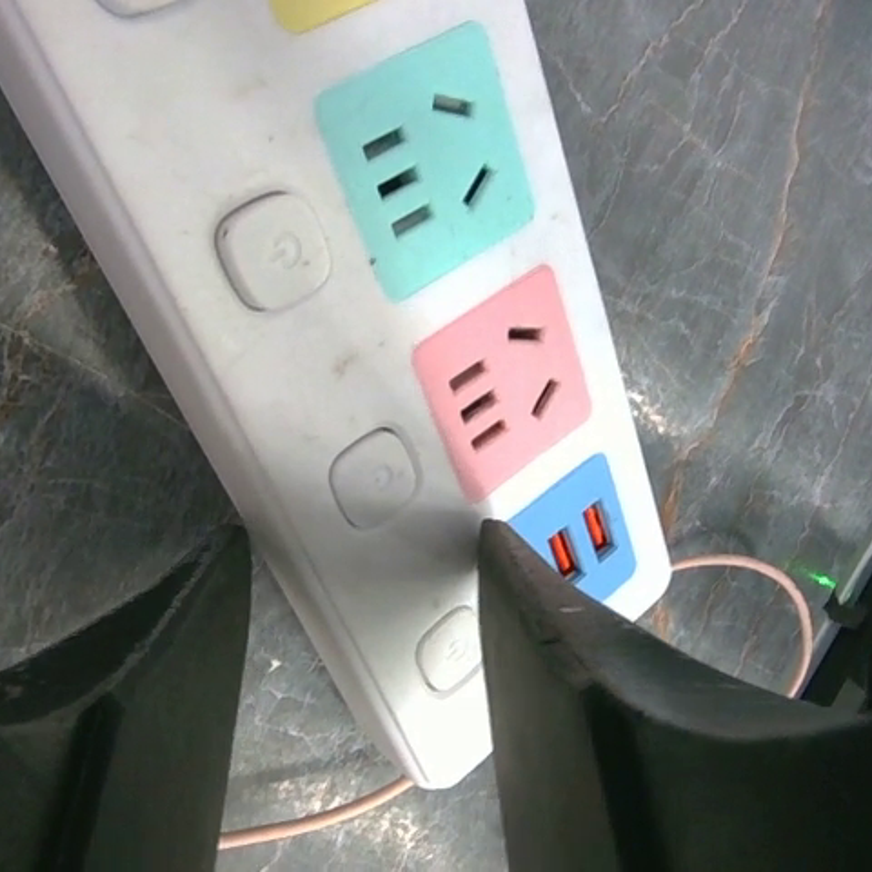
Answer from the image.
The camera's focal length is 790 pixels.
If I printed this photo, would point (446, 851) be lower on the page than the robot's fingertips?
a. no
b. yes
b. yes
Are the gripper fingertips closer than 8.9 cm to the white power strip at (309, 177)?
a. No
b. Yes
b. Yes
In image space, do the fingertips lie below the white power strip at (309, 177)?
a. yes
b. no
a. yes
